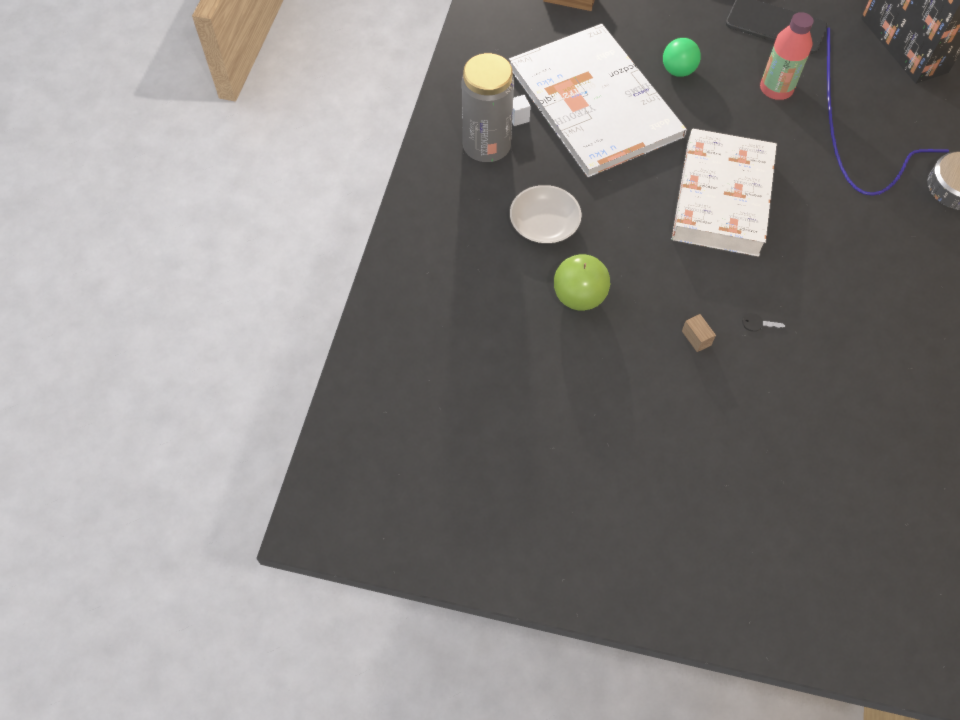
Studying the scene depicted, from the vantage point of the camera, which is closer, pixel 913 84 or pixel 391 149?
pixel 913 84

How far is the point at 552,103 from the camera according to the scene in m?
1.45

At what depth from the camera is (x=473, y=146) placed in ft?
4.55

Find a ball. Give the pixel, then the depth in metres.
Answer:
[681, 57], 1.452 metres

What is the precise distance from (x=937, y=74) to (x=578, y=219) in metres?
0.64

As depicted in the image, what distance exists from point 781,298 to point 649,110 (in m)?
0.36

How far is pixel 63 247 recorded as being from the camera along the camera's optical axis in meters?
2.22

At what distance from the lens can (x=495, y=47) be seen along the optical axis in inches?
60.06

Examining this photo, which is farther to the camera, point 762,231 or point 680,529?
point 762,231

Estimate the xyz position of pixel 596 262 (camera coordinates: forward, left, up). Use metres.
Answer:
(1.255, -0.152, 0.127)

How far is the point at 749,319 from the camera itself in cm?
128.5

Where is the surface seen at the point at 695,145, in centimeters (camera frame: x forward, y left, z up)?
(138.8, -31.1, 31.0)

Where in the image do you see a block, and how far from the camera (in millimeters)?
[698, 333], 1248 millimeters

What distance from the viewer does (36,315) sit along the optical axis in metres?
2.13

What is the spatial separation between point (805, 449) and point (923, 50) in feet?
2.25

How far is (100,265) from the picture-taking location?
2.19 m

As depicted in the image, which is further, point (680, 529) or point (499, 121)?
point (499, 121)

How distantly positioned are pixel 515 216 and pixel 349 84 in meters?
1.27

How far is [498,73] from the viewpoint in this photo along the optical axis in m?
1.29
